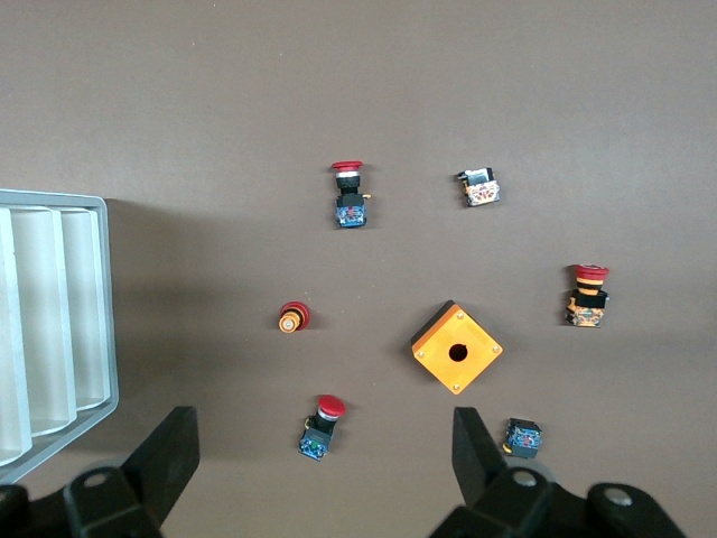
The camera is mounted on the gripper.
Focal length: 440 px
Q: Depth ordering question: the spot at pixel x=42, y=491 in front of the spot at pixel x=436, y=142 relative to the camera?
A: No
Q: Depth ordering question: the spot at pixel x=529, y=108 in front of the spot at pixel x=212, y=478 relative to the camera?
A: Yes
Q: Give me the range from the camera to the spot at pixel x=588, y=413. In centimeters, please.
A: 57.0 cm
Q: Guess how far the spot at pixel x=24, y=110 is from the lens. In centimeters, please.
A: 54.4 cm
